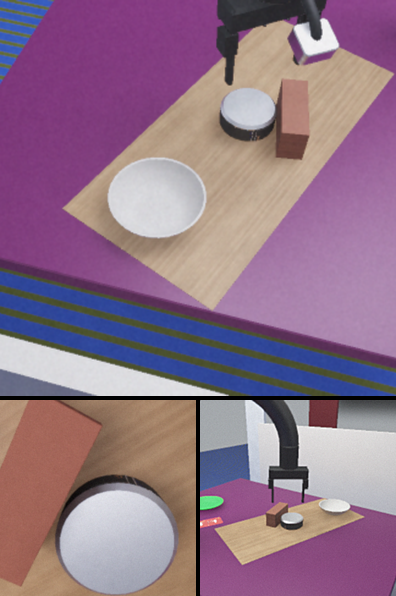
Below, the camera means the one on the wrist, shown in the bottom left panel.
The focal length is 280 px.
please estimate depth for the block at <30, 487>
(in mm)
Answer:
158 mm from the camera.
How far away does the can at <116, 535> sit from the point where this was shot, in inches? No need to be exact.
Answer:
7 in from the camera.
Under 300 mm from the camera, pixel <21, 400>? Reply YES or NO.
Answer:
YES
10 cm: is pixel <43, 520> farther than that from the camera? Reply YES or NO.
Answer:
YES
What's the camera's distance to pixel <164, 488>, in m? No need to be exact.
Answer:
Maybe 0.22 m.
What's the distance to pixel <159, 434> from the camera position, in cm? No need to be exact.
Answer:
I'd say 20 cm.
